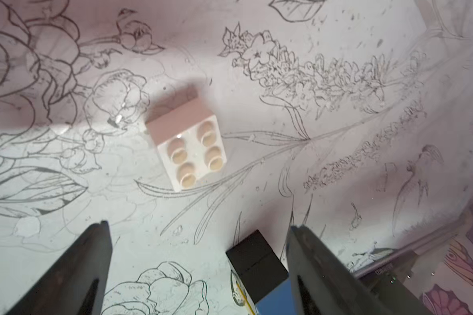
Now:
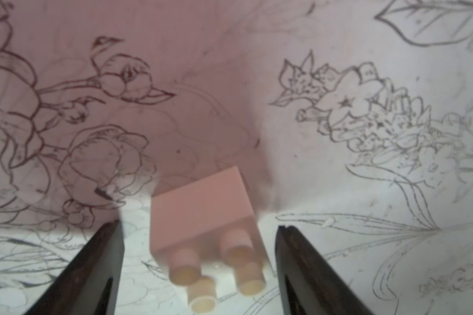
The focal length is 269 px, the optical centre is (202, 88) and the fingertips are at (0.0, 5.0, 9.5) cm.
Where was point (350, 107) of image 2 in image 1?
[259, 57]
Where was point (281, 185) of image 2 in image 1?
[224, 111]
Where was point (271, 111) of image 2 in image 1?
[218, 59]
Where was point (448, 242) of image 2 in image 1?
[315, 148]
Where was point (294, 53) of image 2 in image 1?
[230, 23]
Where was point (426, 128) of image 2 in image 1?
[297, 71]
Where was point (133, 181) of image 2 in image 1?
[134, 112]
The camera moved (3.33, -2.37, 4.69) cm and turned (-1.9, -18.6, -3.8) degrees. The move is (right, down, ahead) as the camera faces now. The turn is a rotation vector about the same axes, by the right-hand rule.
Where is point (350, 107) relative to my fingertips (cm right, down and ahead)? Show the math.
Match in image 1: (259, 57)
Lens distortion: small
Corrected for the turn = (259, 57) rotated by (1.9, 18.6, 3.8) degrees = (364, 51)
Parallax in y = 51 - 107 = -56 px
Pixels from centre = 51 - 88 = -37 px
Depth = (focal length × move down - pixels from centre × move ahead) / parallax = (269 × (-2.37) - (-37) × 4.69) / (-56) = (-637.53 - (-173.53)) / (-56) = -464 / (-56) = 8.3 cm
Right of the camera = (x - centre x) × depth / focal length = (350 - 202) × 8.3 / 269 = 4.6 cm
Down from the camera = (y - centre y) × depth / focal length = (107 - 88) × 8.3 / 269 = 0.6 cm
From the fingertips = (right, down, depth) - fingertips = (4.6, 0.6, 8.3) - (0.0, 5.0, 9.5) = (4.6, -4.4, -1.2) cm
Between the fingers? no
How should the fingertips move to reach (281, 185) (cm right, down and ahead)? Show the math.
Match in image 1: (224, 111)
Lens distortion: small
Corrected for the turn = (224, 111) rotated by (1.9, 18.6, 3.8) degrees = (316, 108)
Parallax in y = 108 - 185 = -77 px
Pixels from centre = 108 - 88 = 20 px
Depth = (focal length × move down - pixels from centre × move ahead) / parallax = (269 × (-2.37) - 20 × 4.69) / (-77) = (-637.53 - 93.8) / (-77) = -731.33 / (-77) = 9.5 cm
Right of the camera ≈ 2.8 cm
Down from the camera ≈ 3.2 cm
From the fingertips = (right, down, depth) - fingertips = (2.8, 3.2, 9.5) - (0.0, 5.0, 9.5) = (2.8, -1.8, 0.0) cm
Between the fingers? maybe
